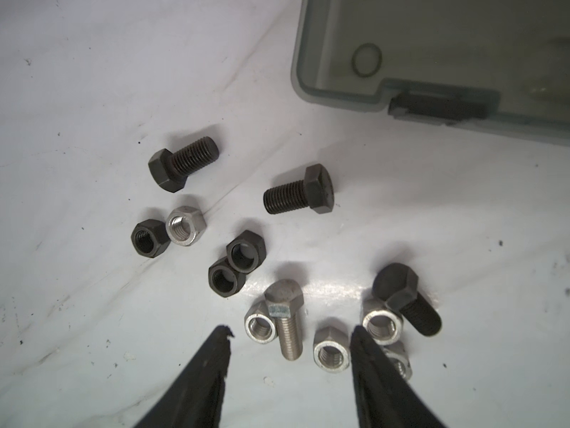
Operator: After the gripper moves 0.05 m in its pointing direction, are the fingertips short of the point level with the black nut at column 245, row 248?
Robot: Yes.
Operator: Would the shiny silver hex nut at column 259, row 324 remain out of reach after the fingertips travel 0.04 m straight toward it?
Robot: Yes.
Operator: As seen from the wrist camera, should the black nut at column 245, row 248 be pushed left or right so that it lines up with the gripper?
Robot: right
